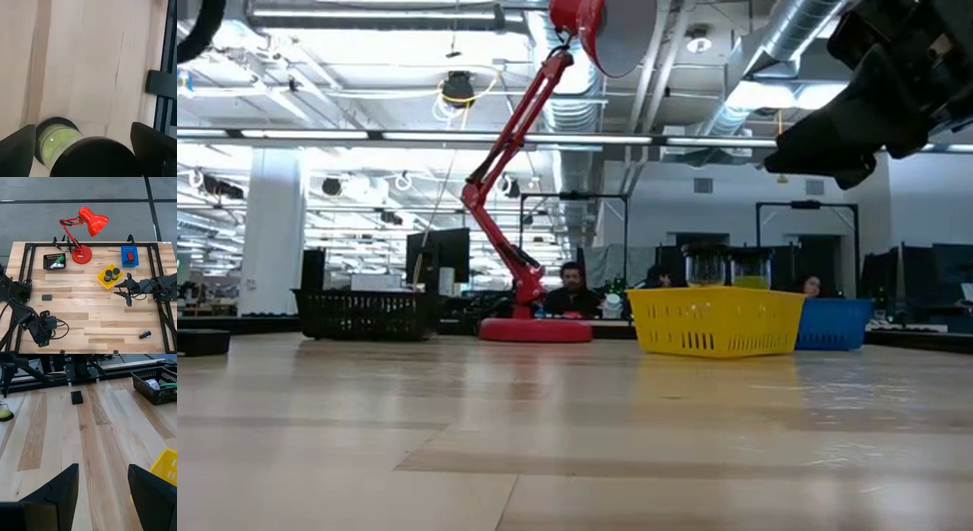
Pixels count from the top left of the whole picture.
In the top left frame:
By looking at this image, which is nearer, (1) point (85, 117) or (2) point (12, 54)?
(2) point (12, 54)

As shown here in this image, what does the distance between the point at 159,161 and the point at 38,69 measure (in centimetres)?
13.3

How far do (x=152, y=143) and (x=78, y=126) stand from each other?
0.113 m

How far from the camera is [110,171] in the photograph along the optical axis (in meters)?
0.090

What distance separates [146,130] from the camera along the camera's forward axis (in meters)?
0.097

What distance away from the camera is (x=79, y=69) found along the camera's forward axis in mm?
195

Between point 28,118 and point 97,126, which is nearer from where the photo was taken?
point 28,118

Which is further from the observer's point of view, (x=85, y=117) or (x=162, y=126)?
(x=162, y=126)

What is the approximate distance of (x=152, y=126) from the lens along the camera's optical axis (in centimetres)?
22.5

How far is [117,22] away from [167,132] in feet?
0.446

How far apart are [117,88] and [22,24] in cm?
11.5

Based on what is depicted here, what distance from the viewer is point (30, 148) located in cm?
9.1

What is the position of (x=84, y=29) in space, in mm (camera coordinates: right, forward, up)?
(-4, 199, 60)

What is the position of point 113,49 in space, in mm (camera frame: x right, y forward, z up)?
(25, 210, 42)

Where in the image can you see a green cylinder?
(54, 140)

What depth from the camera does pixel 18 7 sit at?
0.175 meters

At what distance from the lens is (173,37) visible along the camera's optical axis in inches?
9.52

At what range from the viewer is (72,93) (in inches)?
7.52
